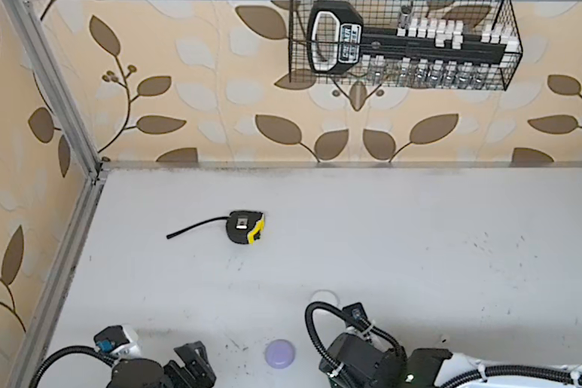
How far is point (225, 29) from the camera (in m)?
1.01
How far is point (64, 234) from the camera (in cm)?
117.1
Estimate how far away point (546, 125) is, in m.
1.18
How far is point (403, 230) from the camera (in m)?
1.11
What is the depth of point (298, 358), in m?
0.94
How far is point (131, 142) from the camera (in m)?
1.21
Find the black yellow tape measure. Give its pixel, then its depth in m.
(241, 227), 1.080 m
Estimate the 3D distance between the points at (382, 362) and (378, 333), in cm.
9.7
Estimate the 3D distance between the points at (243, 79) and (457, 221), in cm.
51.7
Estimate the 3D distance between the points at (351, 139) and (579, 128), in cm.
48.6
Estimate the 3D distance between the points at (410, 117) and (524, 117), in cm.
24.0
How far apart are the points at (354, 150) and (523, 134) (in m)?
0.36
